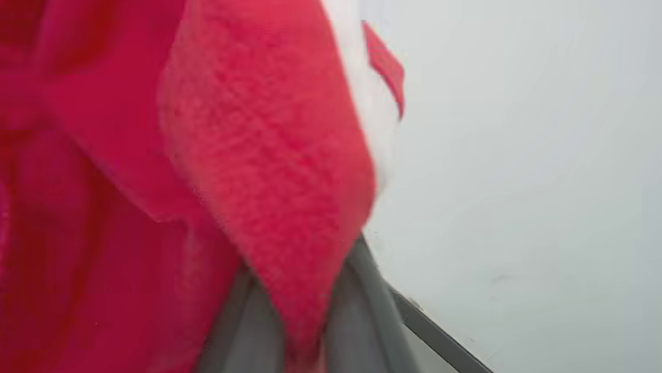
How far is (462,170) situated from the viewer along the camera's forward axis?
539 mm

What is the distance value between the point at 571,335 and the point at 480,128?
258 mm

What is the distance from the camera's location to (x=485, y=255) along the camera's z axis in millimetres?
545

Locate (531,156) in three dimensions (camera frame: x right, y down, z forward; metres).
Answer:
(0.222, -0.034, 0.490)

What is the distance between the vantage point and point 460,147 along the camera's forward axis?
1.757ft

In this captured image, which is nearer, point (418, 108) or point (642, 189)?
point (642, 189)

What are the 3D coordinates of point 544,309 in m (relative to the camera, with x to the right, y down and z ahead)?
(0.249, 0.143, 0.529)

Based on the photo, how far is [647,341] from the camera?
0.469 metres

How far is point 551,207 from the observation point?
49.0 centimetres

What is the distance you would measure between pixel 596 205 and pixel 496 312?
6.98 inches

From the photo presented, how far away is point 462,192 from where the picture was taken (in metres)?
0.542

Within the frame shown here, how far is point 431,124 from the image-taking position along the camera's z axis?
559 millimetres

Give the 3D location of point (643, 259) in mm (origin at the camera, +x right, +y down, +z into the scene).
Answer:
(309, 71, 449)

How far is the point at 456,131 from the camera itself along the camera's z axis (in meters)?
0.534

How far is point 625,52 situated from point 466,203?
0.225 metres

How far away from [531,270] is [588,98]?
205mm

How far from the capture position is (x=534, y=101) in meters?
0.472

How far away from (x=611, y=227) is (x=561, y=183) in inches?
2.45

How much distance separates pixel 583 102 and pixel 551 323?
0.850ft
